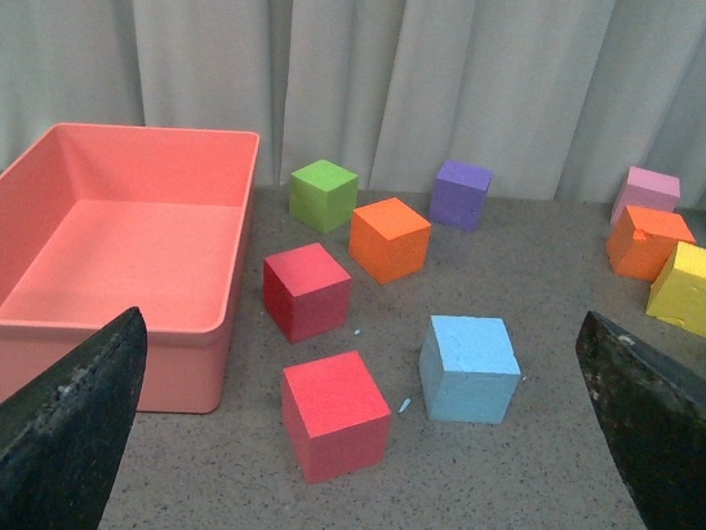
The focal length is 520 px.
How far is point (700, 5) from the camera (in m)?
0.588
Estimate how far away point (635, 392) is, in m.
0.084
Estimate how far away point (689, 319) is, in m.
0.524
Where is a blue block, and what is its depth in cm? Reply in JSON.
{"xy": [469, 366], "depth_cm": 38.6}
